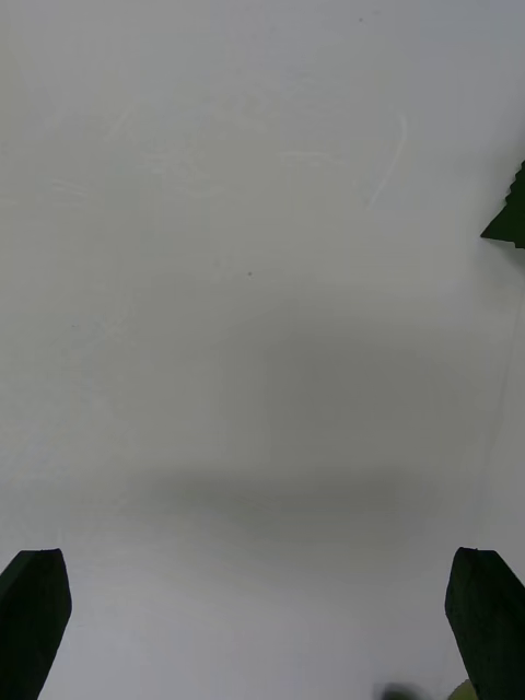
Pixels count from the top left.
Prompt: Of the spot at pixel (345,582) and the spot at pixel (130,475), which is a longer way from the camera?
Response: spot at pixel (345,582)

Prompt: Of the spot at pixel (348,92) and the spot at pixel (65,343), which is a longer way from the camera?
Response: spot at pixel (65,343)

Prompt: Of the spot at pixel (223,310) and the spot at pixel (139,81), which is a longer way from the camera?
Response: spot at pixel (223,310)

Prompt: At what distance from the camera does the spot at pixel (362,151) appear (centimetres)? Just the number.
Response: 14.7

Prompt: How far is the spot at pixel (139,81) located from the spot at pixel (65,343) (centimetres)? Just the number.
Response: 9.5

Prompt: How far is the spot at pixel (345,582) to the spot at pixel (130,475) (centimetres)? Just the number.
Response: 12.6

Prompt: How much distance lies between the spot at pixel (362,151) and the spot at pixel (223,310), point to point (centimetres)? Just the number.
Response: 7.5

